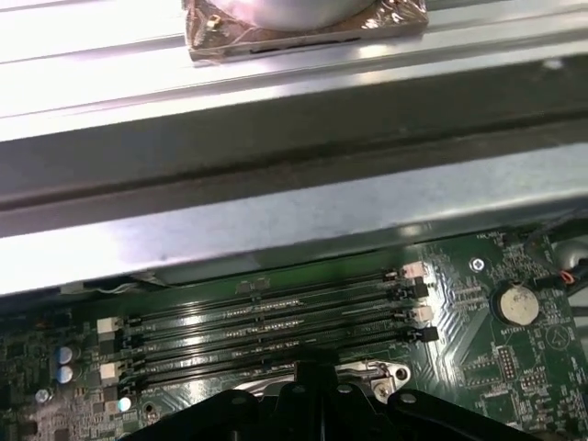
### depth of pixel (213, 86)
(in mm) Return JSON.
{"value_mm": 233}

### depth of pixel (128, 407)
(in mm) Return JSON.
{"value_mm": 172}

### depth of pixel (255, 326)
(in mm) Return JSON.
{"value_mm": 187}

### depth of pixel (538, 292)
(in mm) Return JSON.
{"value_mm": 193}

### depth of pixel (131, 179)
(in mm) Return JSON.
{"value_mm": 44}

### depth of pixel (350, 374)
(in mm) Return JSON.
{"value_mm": 180}

